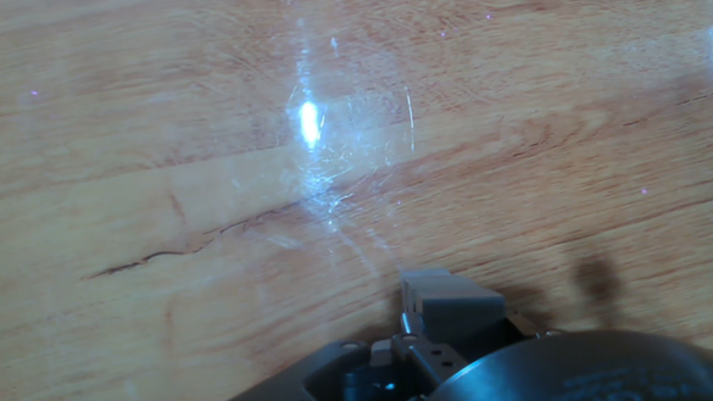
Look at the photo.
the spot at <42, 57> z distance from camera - 350 millimeters
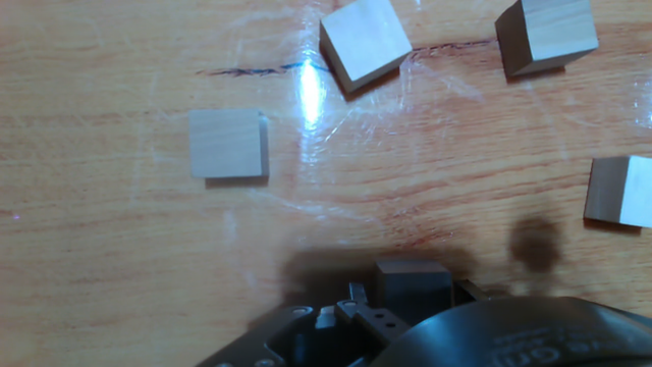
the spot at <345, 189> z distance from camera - 228 millimeters
